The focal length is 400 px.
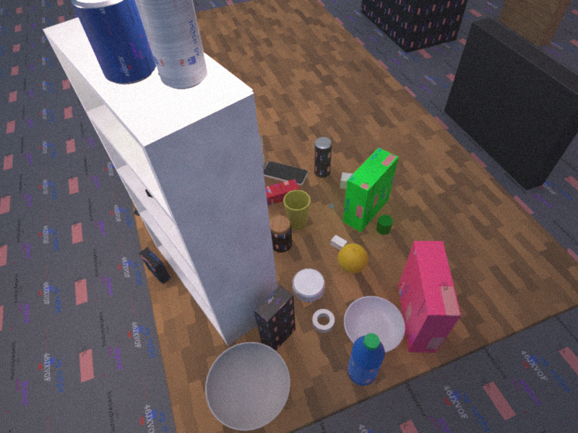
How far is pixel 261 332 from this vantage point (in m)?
0.91

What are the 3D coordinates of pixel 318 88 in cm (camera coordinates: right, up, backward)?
(12.1, 51.7, -163.1)

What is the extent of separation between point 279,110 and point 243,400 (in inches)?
41.28

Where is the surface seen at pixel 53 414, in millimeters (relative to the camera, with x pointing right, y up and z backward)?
(-859, -725, -1478)

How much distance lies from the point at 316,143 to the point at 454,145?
1.690ft

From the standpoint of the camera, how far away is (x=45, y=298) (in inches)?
69.94

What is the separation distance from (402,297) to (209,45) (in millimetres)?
1471

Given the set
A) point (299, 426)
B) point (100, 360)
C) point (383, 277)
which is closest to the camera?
point (299, 426)

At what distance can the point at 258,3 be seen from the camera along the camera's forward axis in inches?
83.58

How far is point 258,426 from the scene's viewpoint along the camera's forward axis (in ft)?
2.68

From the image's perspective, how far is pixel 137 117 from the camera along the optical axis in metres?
0.51

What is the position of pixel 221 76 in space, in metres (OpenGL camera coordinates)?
(-0.094, 0.195, -0.564)

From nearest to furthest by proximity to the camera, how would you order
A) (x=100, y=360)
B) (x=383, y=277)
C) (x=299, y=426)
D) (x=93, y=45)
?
(x=93, y=45) → (x=299, y=426) → (x=383, y=277) → (x=100, y=360)

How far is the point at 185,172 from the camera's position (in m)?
0.55

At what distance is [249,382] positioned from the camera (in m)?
0.93

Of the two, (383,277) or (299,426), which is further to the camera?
(383,277)

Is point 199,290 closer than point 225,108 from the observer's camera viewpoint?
No

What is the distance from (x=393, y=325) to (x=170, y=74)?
0.77 metres

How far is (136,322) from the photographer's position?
5.547ft

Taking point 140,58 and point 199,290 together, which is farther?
point 199,290

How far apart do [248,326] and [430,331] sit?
0.42 metres

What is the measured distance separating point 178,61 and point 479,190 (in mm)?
1057

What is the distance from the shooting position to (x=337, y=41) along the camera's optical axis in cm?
185.2
